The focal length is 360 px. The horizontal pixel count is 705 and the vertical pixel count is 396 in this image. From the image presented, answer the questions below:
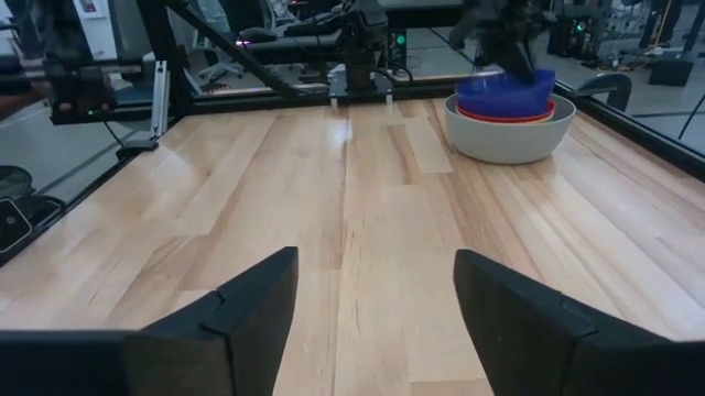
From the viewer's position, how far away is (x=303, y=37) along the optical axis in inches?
42.65

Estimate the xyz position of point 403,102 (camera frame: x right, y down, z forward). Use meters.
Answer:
(0.103, -0.187, 0.687)

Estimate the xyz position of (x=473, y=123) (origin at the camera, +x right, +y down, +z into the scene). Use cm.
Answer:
(15.0, -9.3, 43.4)

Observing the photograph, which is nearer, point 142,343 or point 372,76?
point 142,343

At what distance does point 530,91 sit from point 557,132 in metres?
0.059

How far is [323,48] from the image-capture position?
3.365ft

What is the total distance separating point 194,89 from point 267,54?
41.1 centimetres

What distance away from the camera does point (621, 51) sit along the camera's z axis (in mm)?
3828

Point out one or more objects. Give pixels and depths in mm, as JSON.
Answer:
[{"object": "grey bowl", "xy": [507, 139], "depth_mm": 422}, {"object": "dark blue bowl", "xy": [509, 90], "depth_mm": 429}]

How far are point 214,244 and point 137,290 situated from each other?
0.248ft

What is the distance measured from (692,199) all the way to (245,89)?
28.91 inches

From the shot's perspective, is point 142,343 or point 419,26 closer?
point 142,343

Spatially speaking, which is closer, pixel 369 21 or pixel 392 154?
pixel 392 154

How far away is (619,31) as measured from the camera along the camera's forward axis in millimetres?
3849

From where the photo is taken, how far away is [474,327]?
9.3 centimetres

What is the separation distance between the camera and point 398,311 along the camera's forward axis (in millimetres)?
267

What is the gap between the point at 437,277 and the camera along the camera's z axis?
294 millimetres

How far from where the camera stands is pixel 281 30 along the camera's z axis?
44.67 inches
